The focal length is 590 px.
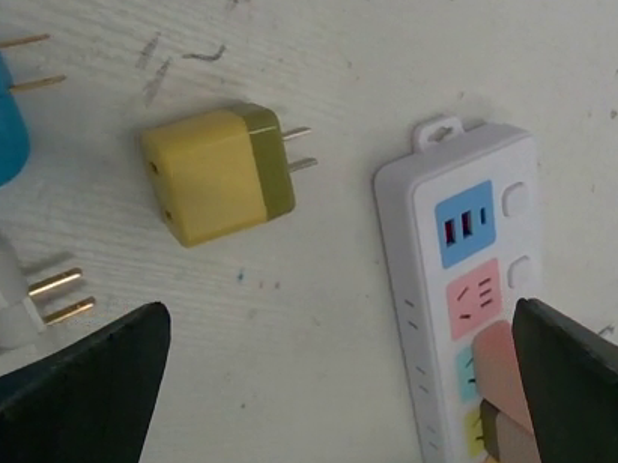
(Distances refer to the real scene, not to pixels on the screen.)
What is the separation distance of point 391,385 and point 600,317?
184mm

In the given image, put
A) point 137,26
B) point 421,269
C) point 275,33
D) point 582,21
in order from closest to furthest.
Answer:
point 137,26 < point 275,33 < point 421,269 < point 582,21

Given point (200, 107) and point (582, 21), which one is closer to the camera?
point (200, 107)

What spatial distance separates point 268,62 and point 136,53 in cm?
4.9

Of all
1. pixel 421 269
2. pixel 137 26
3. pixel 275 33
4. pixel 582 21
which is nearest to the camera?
pixel 137 26

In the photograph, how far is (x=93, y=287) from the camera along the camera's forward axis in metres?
0.22

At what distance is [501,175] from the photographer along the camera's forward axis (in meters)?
0.27

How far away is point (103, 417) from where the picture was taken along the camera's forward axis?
0.12 m

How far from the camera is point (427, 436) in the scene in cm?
32.5

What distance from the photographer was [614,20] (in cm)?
31.5

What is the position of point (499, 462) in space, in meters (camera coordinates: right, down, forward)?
(0.104, 0.126, 0.313)

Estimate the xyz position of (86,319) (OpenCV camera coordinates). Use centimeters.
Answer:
(-8.1, 3.2, 22.7)

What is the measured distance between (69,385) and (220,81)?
14.5cm

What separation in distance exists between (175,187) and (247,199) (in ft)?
0.09

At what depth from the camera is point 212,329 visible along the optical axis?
0.831 feet

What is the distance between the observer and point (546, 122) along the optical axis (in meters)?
0.31

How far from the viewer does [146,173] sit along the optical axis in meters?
0.22

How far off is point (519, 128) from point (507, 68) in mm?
35

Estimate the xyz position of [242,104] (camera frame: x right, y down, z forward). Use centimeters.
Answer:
(-2.5, -4.9, 22.8)

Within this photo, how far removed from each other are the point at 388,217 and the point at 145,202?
105 mm

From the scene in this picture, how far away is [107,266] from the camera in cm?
22.4

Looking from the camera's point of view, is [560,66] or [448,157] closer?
[448,157]

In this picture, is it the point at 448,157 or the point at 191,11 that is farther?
the point at 448,157
